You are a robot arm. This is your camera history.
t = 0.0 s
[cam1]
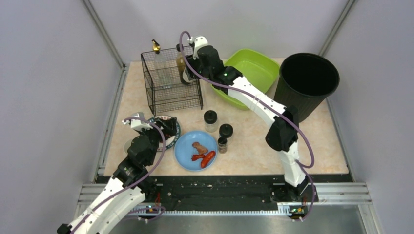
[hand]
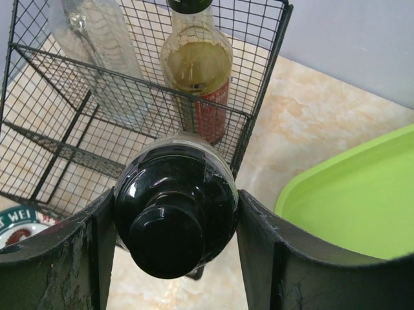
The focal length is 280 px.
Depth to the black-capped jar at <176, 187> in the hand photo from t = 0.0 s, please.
Its depth is about 4.5 in.
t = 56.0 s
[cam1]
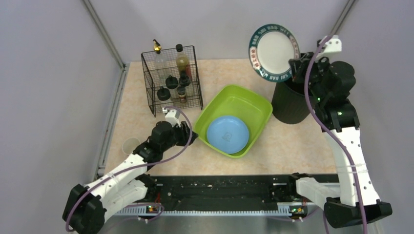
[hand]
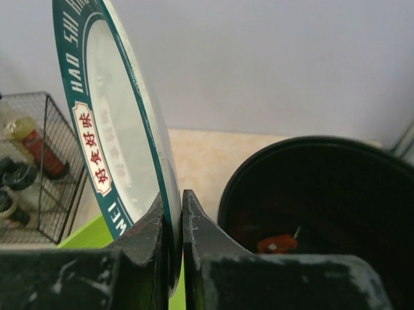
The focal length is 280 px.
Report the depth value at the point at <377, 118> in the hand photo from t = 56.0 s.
I'd say 24.8 in.
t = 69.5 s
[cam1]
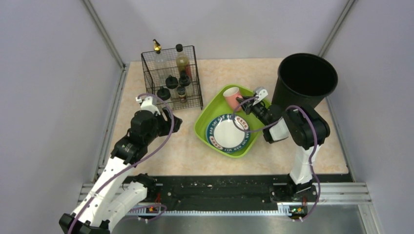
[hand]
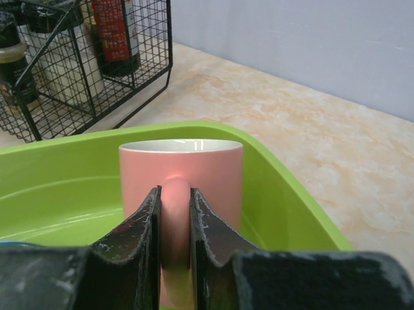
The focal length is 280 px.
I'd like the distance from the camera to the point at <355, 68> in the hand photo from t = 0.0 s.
17.2 in or so.
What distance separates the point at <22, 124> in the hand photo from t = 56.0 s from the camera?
Depth: 19.9 in.
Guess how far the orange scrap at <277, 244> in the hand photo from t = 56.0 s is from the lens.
Roughly 19.7 in.
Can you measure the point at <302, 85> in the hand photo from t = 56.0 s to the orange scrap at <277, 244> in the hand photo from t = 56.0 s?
About 12.8 in apart.
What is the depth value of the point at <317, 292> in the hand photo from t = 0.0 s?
Roughly 2.4 in from the viewpoint.
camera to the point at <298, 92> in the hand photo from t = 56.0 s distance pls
The camera is 24.0 in from the point at <298, 92> in the hand photo from t = 56.0 s.
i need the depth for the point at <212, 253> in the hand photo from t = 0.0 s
4.8 in, roughly.
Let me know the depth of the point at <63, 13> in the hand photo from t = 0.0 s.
Depth: 8.8 in.
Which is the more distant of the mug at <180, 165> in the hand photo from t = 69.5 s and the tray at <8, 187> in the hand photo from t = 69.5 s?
That would be the tray.
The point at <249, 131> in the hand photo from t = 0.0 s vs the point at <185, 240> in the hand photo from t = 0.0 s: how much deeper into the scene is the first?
The point at <249, 131> in the hand photo from t = 0.0 s is 5.7 in farther back.
